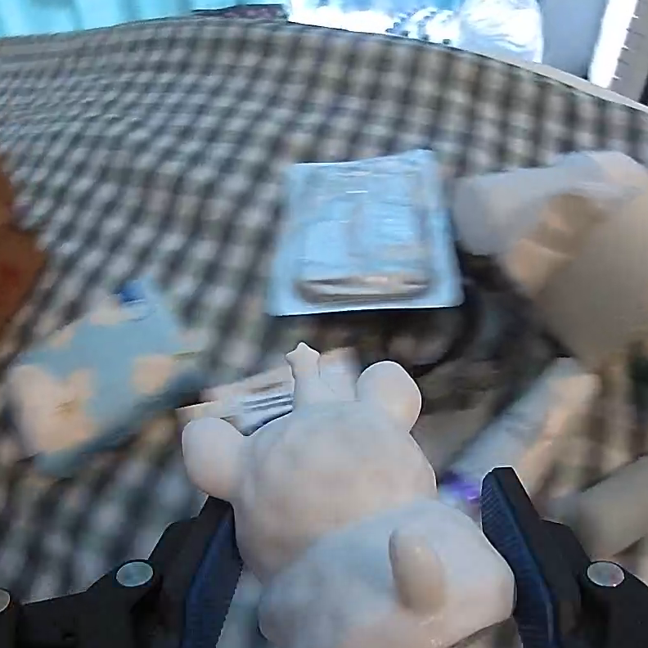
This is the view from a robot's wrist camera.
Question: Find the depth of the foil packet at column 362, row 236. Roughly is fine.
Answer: about 20 cm

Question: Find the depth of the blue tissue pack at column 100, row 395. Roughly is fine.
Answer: about 16 cm

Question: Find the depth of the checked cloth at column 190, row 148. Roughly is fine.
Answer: about 24 cm

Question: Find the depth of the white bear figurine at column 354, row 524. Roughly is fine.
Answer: about 8 cm

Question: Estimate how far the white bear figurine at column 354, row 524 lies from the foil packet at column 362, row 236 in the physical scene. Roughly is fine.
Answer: about 14 cm

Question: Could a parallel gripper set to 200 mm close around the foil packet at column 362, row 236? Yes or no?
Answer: yes

